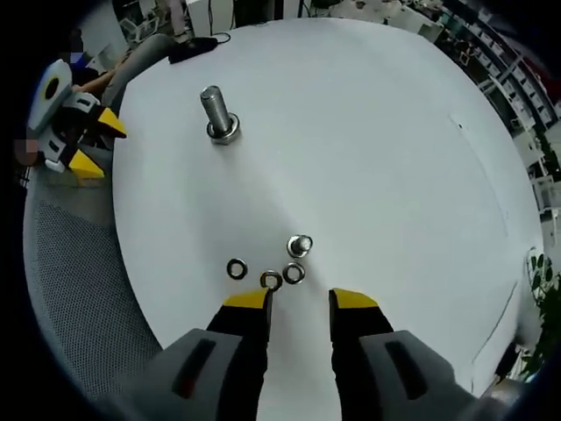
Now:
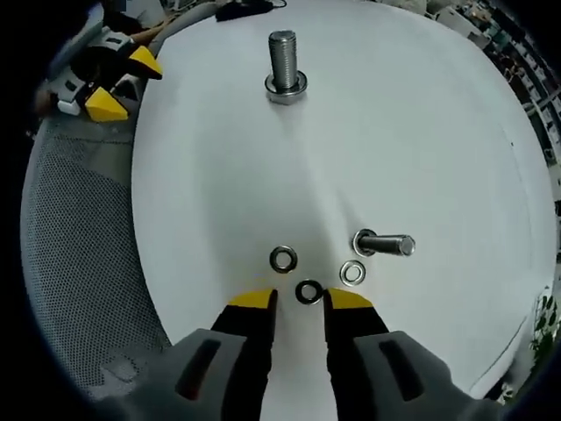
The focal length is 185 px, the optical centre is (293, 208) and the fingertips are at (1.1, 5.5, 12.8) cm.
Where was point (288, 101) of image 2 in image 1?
[227, 141]
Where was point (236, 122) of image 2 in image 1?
[189, 166]
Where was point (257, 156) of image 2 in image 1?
[209, 191]
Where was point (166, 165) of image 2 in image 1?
[143, 210]
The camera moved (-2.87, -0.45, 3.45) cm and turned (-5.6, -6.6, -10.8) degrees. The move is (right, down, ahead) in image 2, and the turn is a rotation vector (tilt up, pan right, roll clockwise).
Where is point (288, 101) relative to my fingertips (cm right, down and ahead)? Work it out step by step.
Same point in image 1: (227, 141)
Lens distortion: too large to triangulate
Estimated depth ≈ 14.0 cm
Right of the camera ≈ -0.4 cm
Down from the camera ≈ -9.3 cm
From the fingertips = (right, down, depth) - fingertips = (-0.4, -9.3, 14.0) - (1.1, 5.5, 12.8) = (-1.5, -14.8, 1.2) cm
Is that point where the fingertips would close? no
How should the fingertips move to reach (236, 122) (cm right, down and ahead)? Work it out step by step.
Same point in image 1: (189, 166)
Lens distortion: too large to triangulate
Estimated depth ≈ 14.6 cm
Right of the camera ≈ -5.1 cm
Down from the camera ≈ -7.7 cm
From the fingertips = (right, down, depth) - fingertips = (-5.1, -7.7, 14.6) - (1.1, 5.5, 12.8) = (-6.2, -13.2, 1.8) cm
Is that point where the fingertips would close? no
